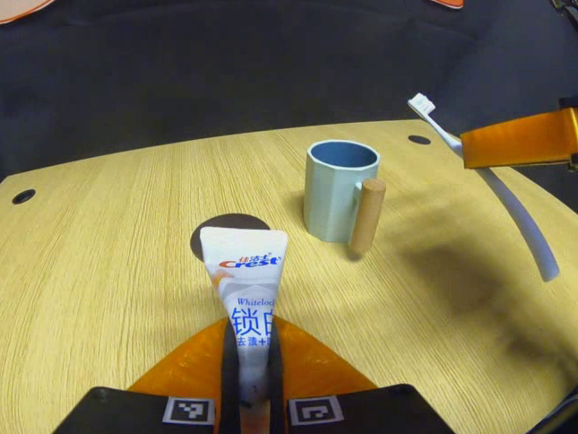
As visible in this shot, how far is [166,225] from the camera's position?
1.231ft

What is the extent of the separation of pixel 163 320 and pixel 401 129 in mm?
725

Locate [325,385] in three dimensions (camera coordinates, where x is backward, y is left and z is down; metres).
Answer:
(-0.075, -0.013, 0.059)

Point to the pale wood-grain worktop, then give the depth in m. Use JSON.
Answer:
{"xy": [77, 290], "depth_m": 0.263}

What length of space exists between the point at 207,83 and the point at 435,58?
0.619 meters

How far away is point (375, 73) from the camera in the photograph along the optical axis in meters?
0.601

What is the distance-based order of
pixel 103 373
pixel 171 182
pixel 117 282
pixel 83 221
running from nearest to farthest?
1. pixel 103 373
2. pixel 117 282
3. pixel 83 221
4. pixel 171 182

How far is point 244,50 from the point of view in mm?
480

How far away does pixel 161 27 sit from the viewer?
1.249ft

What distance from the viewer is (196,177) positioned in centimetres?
47.5

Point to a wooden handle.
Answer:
(369, 216)

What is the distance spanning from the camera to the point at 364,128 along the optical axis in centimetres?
68.9

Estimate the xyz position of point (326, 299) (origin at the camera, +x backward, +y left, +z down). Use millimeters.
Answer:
(-293, -42, 100)

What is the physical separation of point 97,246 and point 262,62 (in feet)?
1.645

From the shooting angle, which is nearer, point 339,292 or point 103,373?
point 103,373

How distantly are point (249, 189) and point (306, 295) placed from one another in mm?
228

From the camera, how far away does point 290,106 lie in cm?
61.5

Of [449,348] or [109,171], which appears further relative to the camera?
[109,171]

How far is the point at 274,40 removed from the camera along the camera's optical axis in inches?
18.98
